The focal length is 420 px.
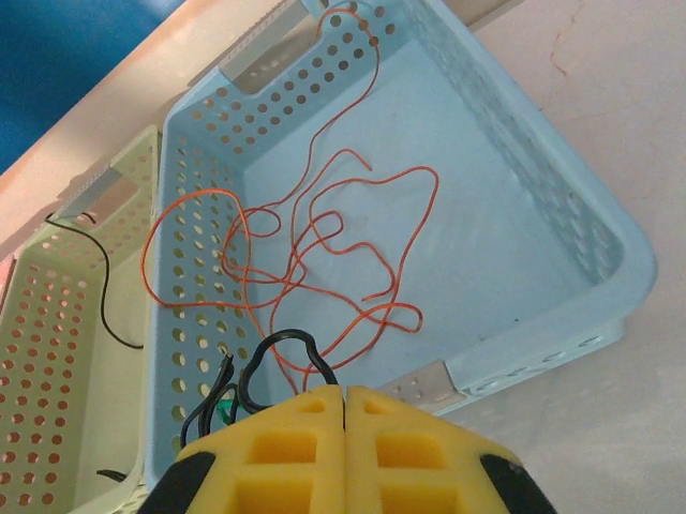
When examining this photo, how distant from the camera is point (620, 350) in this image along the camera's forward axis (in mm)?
173

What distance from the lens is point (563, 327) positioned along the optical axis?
0.11 m

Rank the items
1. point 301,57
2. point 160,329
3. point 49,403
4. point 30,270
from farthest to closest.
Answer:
point 30,270
point 49,403
point 301,57
point 160,329

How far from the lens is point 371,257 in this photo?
0.26 meters

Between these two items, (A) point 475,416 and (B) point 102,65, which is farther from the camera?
(B) point 102,65

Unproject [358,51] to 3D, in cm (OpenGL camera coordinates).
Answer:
(1.4, 15.9, -32.6)

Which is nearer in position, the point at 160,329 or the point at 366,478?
the point at 366,478

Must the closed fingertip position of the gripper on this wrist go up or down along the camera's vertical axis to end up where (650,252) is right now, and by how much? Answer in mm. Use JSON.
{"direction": "up", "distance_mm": 35}

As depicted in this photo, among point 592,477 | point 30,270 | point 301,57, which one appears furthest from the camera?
point 30,270

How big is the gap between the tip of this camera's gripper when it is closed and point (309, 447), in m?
0.02

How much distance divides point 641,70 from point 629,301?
177 millimetres

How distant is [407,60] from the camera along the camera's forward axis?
0.32 meters

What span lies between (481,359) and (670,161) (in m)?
0.15

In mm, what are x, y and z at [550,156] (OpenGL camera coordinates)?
(70, 34, -141)

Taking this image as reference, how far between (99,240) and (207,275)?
216 mm

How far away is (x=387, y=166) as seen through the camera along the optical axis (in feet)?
0.94

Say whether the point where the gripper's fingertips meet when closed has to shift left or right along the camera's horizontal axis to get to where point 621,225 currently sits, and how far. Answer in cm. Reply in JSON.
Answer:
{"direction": "right", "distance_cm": 7.6}

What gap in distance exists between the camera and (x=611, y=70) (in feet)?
0.75

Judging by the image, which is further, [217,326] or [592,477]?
[217,326]

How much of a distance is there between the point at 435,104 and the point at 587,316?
211mm

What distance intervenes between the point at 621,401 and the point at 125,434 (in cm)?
33.7

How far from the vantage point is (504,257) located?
21.5cm

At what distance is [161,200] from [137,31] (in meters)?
0.14

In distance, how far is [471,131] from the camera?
10.16 inches

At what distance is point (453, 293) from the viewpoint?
22.3cm

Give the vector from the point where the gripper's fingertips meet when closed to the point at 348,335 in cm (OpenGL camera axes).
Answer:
(0.3, -1.3, -15.4)

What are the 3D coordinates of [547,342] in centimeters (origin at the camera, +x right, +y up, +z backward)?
(5.7, -2.3, -11.5)
